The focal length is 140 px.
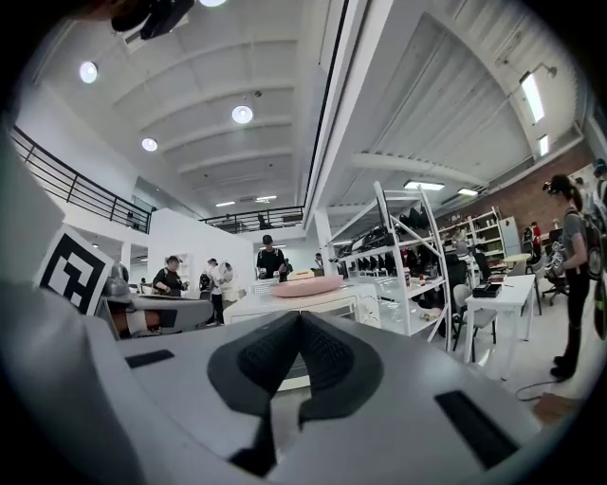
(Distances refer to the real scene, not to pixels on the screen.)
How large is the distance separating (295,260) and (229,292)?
2931 millimetres

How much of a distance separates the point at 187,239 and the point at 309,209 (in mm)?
3535

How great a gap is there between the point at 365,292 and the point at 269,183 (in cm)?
633.3

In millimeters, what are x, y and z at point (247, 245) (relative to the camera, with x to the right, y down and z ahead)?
(-1477, 111, 3632)

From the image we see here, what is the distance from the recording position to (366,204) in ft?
12.12

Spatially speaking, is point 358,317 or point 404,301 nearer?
point 358,317

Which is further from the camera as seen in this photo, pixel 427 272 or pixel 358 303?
pixel 427 272

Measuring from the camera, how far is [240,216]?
543.4 cm

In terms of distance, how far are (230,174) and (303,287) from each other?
6.31m

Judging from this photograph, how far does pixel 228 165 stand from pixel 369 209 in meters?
5.40

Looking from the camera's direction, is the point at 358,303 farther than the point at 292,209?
No

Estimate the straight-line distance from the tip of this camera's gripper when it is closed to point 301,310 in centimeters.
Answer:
26.7

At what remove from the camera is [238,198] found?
601.4 cm

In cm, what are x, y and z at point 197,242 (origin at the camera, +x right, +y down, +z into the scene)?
(-290.5, 1.1, 343.2)

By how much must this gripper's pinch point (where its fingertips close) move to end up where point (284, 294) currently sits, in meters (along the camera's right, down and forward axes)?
(-0.043, 0.086, 0.257)

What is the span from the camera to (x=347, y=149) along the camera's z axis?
1423mm

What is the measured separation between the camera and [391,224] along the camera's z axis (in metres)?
1.02

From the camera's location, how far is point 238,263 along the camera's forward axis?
3.51 m

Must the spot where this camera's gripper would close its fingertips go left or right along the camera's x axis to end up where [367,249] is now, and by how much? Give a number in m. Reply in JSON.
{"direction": "right", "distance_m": 0.699}

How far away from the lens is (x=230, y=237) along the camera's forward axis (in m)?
3.60

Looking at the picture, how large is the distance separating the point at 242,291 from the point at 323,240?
7.795 feet

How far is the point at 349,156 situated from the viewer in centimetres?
155.2

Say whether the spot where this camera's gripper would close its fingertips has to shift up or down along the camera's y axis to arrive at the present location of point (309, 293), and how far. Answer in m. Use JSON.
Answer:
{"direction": "down", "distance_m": 0.082}

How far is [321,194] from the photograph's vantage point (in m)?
2.45

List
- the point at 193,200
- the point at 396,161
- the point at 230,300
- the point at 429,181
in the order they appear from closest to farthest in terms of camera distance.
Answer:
the point at 396,161 < the point at 429,181 < the point at 230,300 < the point at 193,200

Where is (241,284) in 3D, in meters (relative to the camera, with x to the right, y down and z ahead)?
(-1.578, 1.106, 3.418)

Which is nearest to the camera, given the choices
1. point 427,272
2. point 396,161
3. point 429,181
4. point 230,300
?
point 427,272
